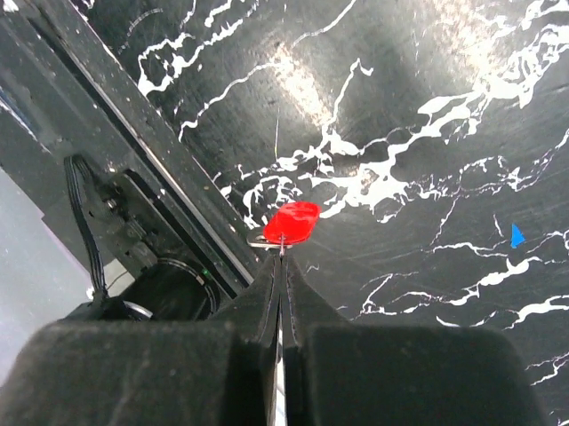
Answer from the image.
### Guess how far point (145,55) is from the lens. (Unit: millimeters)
It's roughly 213 mm from the lens.

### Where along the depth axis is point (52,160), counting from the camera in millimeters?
Estimated at 268 mm.

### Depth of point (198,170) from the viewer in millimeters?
The camera is 241 mm from point (198,170).

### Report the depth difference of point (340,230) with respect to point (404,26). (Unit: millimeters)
Depth difference is 61 mm.

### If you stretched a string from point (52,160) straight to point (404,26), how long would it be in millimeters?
264 mm or so.

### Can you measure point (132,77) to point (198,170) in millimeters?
My estimate is 71 mm.

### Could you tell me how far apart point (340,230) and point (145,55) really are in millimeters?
Roughly 165 mm.

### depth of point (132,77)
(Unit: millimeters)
It's roughly 221 mm from the lens.

